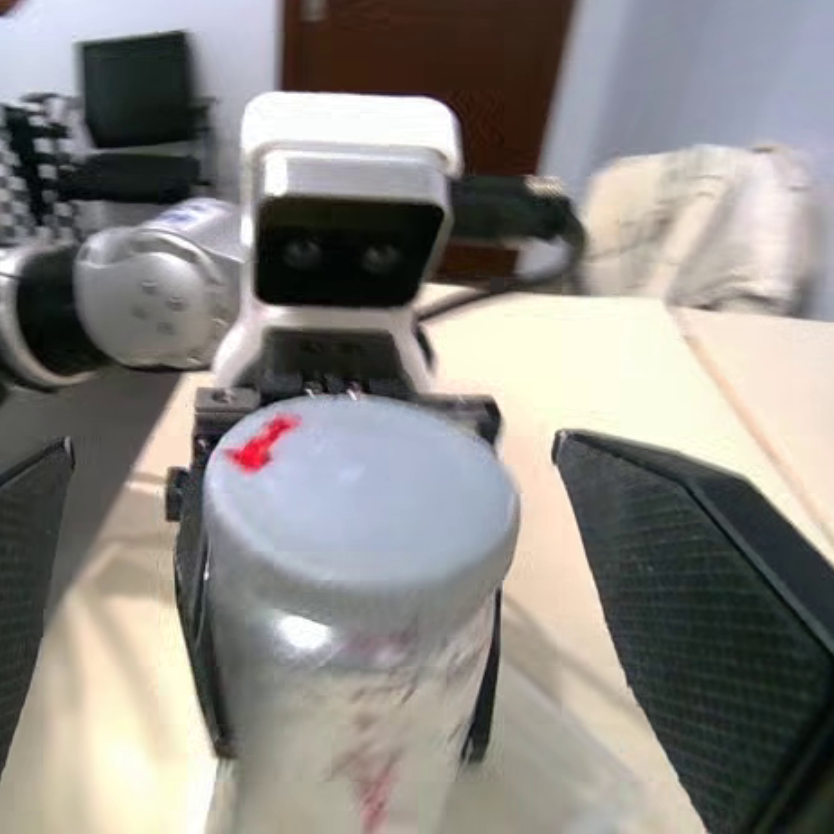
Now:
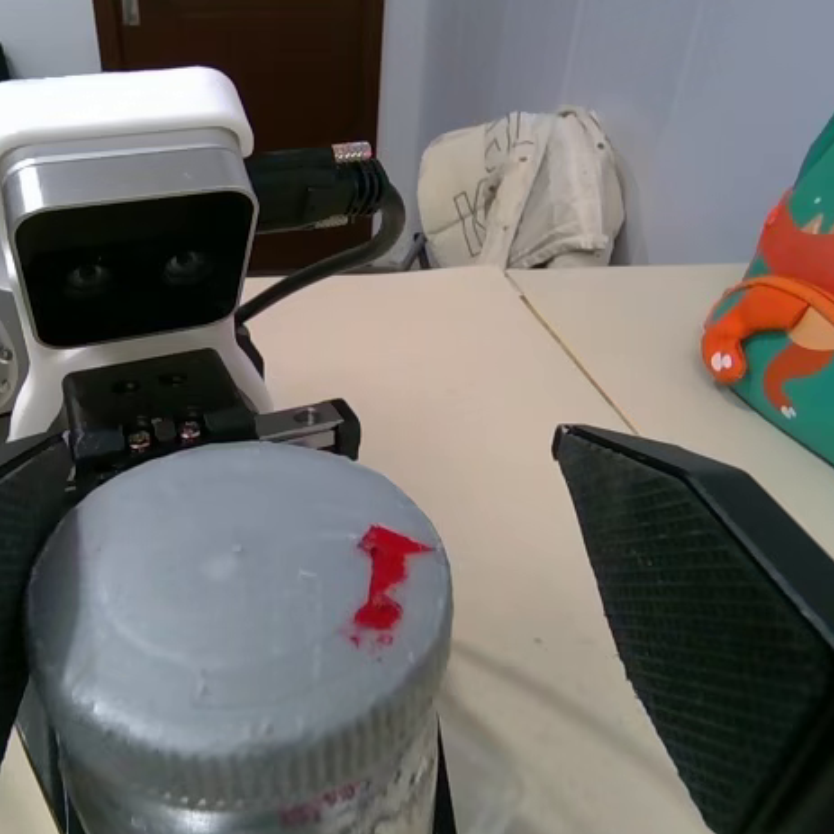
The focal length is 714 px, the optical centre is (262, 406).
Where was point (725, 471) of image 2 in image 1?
on the gripper
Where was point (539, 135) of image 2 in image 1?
[726, 171]
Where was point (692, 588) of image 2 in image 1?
on the gripper
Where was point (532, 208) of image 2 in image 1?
[707, 246]
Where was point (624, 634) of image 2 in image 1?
on the gripper
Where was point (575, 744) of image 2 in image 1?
hidden
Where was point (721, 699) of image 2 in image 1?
on the gripper
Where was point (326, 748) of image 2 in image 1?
moved
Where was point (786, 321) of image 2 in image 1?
out of view
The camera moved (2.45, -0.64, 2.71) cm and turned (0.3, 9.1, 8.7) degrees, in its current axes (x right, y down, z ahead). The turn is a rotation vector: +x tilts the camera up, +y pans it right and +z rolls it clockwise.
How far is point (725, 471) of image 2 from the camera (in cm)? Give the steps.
Match in image 1: it moves with the camera, so can't triangulate
Depth ≈ 7.4 cm
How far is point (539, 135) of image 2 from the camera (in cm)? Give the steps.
Match in image 1: (726, 171)
Lens distortion: small
Corrected for the turn = (726, 171) rotated by (-0.3, -9.1, -8.7) degrees = (543, 140)
Shift in y = 140 - 135 = 5 px, too small to triangulate
Depth ≈ 129.0 cm
